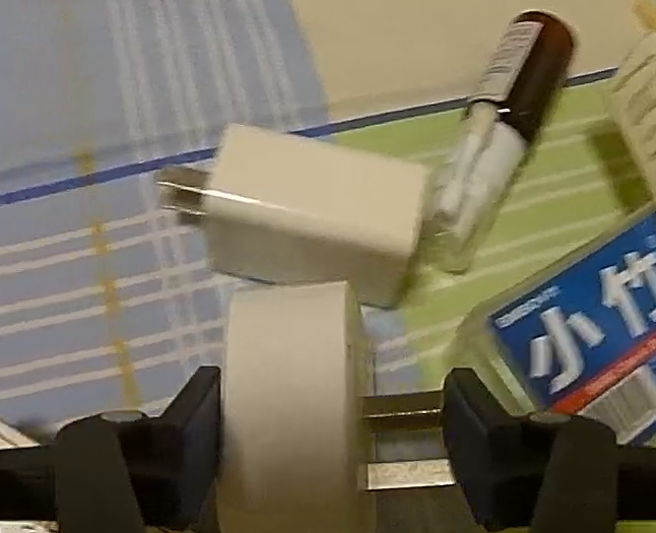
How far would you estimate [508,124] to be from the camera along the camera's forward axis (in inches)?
8.34

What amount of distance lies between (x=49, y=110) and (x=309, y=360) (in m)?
0.134

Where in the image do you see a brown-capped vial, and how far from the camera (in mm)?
[506, 122], 212 mm

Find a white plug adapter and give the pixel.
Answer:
(291, 418)

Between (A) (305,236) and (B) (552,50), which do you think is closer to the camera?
(A) (305,236)

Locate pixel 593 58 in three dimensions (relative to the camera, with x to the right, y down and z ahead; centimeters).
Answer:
(9.5, -7.3, 25.1)

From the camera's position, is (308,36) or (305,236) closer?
(305,236)

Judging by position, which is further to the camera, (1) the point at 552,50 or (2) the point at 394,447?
(1) the point at 552,50

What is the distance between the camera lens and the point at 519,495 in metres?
0.102

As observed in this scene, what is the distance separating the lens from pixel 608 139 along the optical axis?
9.40 inches

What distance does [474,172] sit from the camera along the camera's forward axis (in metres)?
0.206

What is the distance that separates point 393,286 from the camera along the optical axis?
19.1 cm

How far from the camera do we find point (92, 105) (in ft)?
0.728

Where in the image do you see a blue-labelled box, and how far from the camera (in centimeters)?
(601,347), 17.5 centimeters

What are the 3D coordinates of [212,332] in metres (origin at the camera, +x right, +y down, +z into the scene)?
(-0.031, 0.018, 0.200)

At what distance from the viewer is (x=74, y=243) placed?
20.5 cm

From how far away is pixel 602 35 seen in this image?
0.256 m

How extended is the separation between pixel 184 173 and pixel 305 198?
0.054m

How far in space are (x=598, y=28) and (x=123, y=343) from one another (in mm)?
198

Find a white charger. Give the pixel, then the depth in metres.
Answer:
[308, 215], 0.173 metres

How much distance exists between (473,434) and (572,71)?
17.4 centimetres
